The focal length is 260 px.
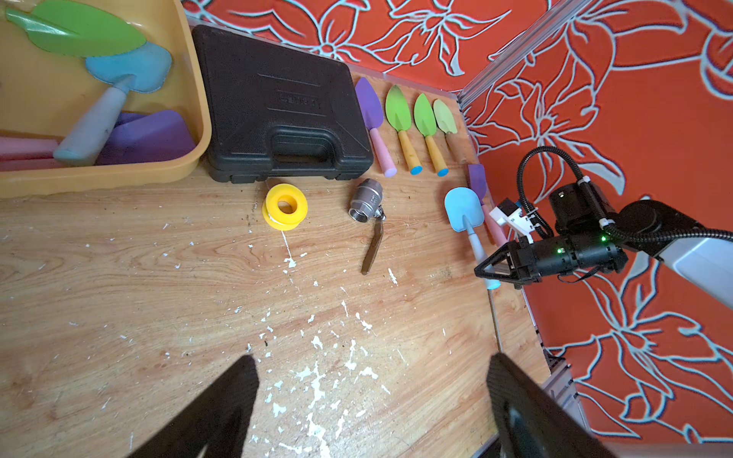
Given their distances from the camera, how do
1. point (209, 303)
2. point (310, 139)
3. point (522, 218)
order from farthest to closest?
1. point (522, 218)
2. point (310, 139)
3. point (209, 303)

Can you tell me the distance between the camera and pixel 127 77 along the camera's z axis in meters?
0.307

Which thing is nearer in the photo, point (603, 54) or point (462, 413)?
point (462, 413)

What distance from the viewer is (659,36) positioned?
0.474m

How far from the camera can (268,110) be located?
1.110 ft

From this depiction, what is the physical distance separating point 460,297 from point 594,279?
336mm

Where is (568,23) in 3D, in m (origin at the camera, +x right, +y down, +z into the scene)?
(0.449, -0.423, 0.582)

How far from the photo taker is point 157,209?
29.8cm

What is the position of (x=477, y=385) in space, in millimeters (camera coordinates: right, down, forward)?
(197, 283, 473)

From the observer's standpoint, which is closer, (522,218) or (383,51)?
(522,218)

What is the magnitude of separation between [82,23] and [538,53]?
2.760 ft

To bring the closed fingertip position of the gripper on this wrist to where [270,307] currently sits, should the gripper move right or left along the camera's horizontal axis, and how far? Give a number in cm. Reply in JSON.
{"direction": "left", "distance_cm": 13.0}

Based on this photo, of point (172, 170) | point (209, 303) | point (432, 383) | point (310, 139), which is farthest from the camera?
point (432, 383)

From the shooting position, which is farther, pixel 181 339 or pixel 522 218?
pixel 522 218

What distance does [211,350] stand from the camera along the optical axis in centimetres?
28.7

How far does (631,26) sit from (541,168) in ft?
0.945

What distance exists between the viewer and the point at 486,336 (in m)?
0.524

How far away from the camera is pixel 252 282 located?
32.9cm

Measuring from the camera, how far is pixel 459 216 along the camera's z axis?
57.8 centimetres

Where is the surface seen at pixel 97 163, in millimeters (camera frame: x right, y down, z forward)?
(-285, -57, 268)

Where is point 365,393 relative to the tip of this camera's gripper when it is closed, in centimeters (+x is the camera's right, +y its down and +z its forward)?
(-0.7, 17.7, 26.7)

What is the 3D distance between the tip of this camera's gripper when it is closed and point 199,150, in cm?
28.2

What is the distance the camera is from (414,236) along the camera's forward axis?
50.2 cm

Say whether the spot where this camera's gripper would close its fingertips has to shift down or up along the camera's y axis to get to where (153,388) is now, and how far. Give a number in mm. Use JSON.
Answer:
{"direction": "down", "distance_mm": 105}

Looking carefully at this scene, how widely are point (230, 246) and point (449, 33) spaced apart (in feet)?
2.013

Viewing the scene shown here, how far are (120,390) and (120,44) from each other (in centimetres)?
36.0

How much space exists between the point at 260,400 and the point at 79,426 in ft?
0.488
